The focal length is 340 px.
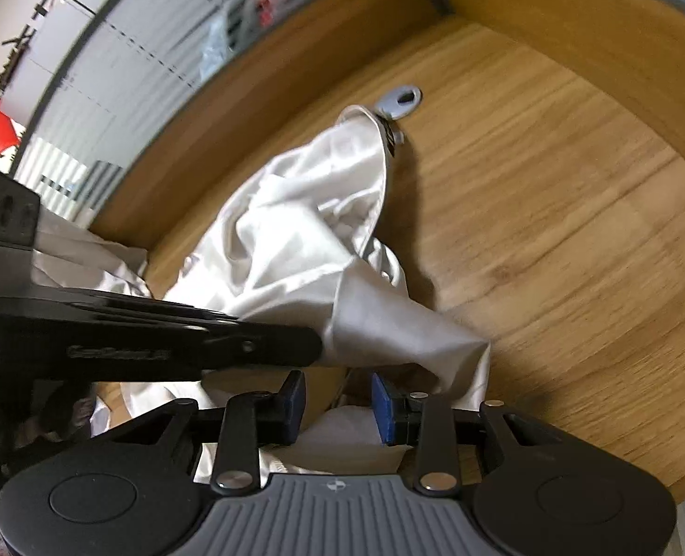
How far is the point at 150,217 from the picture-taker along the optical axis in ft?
1.579

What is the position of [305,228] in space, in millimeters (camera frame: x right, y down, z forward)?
(-24, -32, 222)

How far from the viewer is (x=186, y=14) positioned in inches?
41.42

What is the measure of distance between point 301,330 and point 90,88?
1.831 metres

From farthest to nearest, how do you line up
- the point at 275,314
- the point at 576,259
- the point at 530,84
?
the point at 530,84
the point at 576,259
the point at 275,314

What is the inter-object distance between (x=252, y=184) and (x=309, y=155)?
0.257 ft

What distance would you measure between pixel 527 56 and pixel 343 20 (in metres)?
0.219

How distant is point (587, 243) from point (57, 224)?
645 mm

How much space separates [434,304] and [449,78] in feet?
0.753

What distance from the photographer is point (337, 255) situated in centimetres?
20.4

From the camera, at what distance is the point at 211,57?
1.151 ft

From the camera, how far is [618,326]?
13.7 cm

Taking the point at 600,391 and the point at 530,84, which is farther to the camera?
the point at 530,84

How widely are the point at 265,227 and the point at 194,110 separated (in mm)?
258

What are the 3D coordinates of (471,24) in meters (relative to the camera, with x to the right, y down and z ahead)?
(0.153, -0.299, 0.305)

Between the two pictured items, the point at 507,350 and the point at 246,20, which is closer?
the point at 507,350

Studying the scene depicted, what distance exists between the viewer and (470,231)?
0.214 metres

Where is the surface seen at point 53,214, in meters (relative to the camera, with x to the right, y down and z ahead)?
(-0.459, -0.108, 0.403)

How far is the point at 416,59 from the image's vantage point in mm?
329

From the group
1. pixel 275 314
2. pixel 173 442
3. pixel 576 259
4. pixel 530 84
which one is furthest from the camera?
pixel 530 84

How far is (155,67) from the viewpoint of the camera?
3.903ft

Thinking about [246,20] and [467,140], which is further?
[246,20]

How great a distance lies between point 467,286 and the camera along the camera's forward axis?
20.0 cm
